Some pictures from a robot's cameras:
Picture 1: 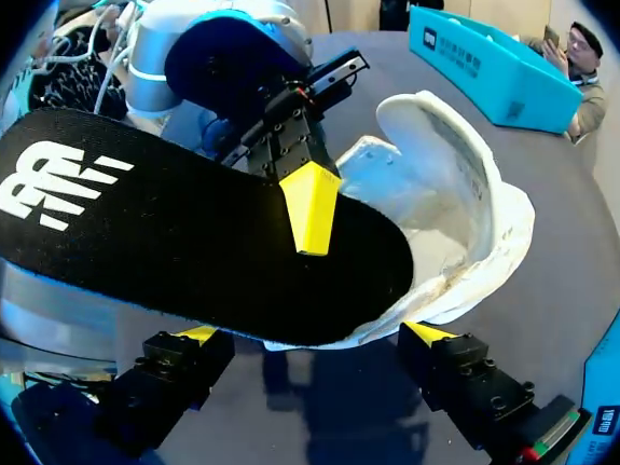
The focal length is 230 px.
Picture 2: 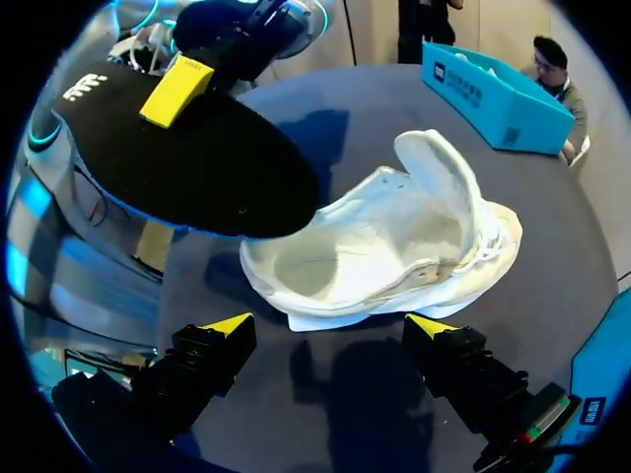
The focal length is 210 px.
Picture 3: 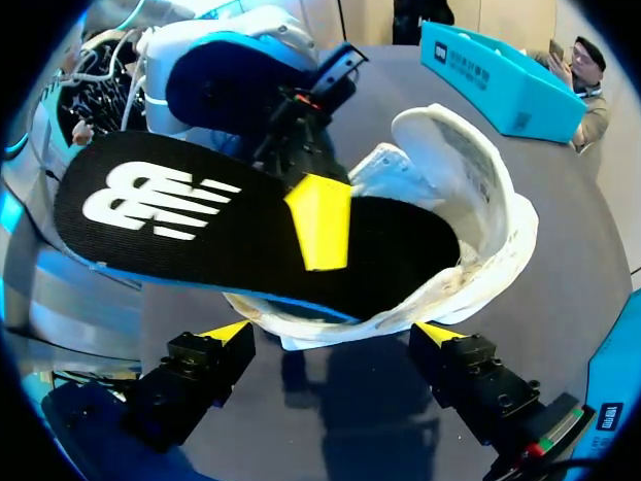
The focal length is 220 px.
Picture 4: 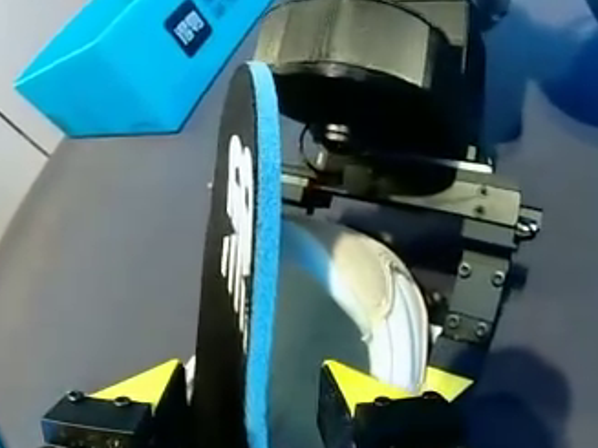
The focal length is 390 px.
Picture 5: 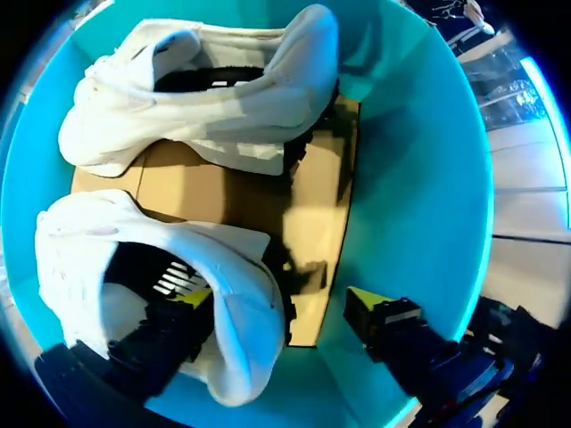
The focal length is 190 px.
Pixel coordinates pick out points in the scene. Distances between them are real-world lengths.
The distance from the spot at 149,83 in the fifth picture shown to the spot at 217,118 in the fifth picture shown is 4.3 cm.
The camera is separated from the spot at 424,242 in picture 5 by 7.9 cm.
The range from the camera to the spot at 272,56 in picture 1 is 10.2 cm.
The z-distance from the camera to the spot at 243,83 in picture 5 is 11.6 cm.
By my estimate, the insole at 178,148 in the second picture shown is 7.0 cm from the camera.
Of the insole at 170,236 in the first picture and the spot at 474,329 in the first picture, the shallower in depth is the insole at 170,236 in the first picture.
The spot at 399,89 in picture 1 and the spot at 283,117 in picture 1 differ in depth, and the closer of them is the spot at 283,117 in picture 1.
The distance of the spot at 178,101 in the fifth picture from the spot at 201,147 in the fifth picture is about 7.1 cm.
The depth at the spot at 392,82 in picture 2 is 45.7 cm.
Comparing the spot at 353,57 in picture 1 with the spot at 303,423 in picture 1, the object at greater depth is the spot at 303,423 in picture 1.
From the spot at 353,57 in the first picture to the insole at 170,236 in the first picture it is 12.6 cm.
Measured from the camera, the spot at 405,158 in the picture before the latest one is 15.0 cm away.
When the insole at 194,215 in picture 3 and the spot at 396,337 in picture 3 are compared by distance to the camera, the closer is the insole at 194,215 in picture 3.
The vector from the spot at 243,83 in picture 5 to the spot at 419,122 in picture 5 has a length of 13.0 cm.
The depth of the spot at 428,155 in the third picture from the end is 9.7 cm.
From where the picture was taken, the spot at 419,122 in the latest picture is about 8.6 cm away.
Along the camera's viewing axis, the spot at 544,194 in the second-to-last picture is 20.8 cm out.
